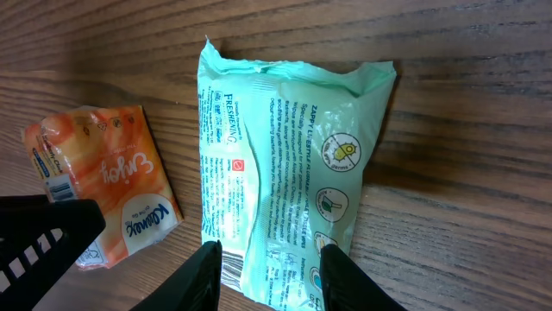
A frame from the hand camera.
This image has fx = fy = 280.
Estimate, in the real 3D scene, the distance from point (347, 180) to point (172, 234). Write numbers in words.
Five inches
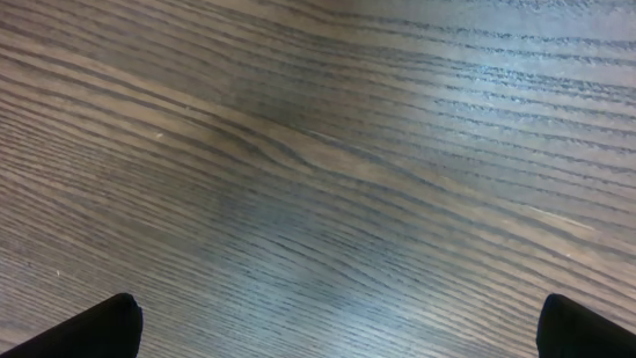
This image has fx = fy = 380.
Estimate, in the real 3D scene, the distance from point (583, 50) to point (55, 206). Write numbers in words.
Ten inches
